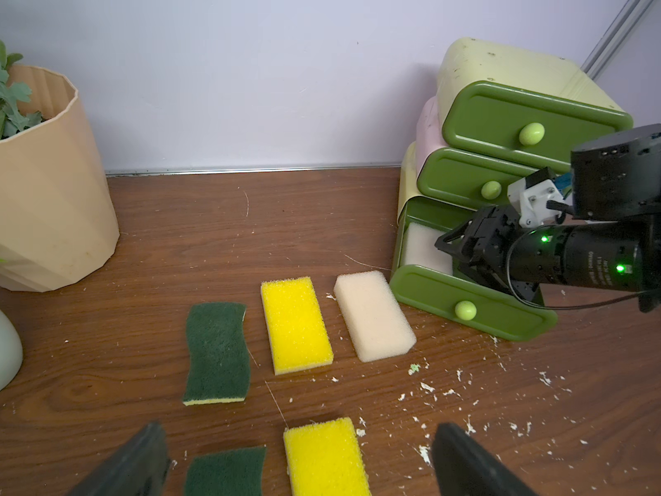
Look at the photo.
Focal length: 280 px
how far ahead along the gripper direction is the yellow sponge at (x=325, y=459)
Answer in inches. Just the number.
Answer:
3.7
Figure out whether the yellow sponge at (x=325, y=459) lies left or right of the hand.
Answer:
right
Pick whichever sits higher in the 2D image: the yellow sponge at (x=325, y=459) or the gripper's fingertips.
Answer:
the gripper's fingertips
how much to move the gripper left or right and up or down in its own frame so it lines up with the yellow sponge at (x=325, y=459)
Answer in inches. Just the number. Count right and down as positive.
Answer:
[1.1, 7.0]
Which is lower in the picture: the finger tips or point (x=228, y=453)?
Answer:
point (x=228, y=453)
